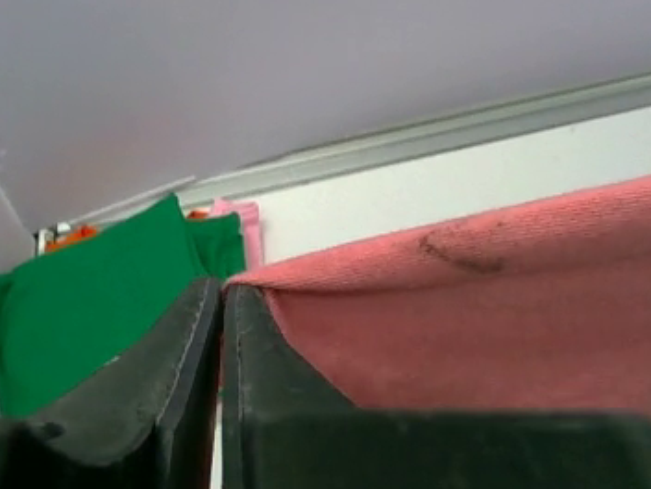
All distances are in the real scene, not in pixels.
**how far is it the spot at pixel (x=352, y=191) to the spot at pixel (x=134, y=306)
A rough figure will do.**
28 centimeters

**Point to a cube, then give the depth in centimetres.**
This image doesn't seem to have a cube in it.

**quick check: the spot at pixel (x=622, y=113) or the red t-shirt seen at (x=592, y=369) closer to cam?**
The red t-shirt seen at (x=592, y=369)

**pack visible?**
Nope

